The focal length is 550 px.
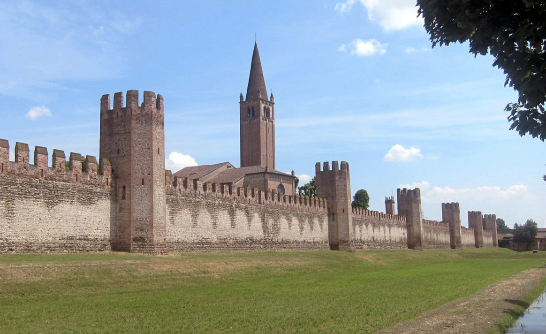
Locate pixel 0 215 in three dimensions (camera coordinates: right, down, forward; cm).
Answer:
(-1076, 190, 2178)

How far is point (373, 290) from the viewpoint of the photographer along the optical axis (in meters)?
20.0

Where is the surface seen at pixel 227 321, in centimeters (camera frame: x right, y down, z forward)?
(-109, 368, 1305)

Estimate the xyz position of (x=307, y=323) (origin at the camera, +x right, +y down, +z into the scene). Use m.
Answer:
(0.82, 3.66, 12.75)

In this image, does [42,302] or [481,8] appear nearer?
[481,8]

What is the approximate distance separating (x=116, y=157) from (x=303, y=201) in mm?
18986

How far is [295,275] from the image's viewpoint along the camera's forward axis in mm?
27989

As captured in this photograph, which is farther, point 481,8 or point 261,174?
point 261,174

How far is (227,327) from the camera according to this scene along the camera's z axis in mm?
12170

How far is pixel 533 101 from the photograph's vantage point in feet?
24.9

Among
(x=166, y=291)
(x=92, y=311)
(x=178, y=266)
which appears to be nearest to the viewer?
(x=92, y=311)

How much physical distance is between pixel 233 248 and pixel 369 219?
2179 cm

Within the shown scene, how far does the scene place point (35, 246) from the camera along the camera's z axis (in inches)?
899

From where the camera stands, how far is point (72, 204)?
24911 mm

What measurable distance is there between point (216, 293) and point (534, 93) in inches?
555

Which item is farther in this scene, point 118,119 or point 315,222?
point 315,222

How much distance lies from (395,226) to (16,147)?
4398cm

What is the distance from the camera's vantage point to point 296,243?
4146 cm

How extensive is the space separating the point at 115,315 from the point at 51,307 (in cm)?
271

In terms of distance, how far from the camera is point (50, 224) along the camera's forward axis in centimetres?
2365

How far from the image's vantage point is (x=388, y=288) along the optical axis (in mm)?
20542

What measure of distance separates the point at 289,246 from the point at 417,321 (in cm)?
2741

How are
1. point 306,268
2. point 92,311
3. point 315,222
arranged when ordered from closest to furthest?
point 92,311 → point 306,268 → point 315,222
